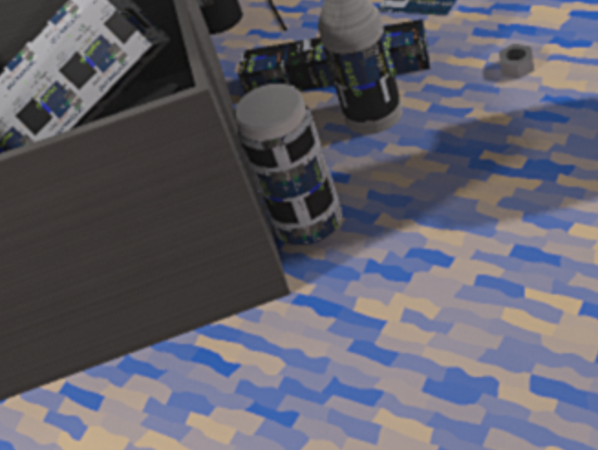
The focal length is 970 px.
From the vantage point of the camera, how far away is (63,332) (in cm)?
78.8

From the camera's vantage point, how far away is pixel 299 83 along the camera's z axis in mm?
1004

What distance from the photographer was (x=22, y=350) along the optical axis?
0.790 meters

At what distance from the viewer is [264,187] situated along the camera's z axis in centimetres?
80.9

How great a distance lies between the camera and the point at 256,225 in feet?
2.496

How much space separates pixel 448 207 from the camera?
33.09 inches

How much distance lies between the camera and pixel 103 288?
2.516 ft

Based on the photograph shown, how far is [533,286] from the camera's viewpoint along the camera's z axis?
2.487 feet

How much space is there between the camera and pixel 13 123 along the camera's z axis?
940 mm
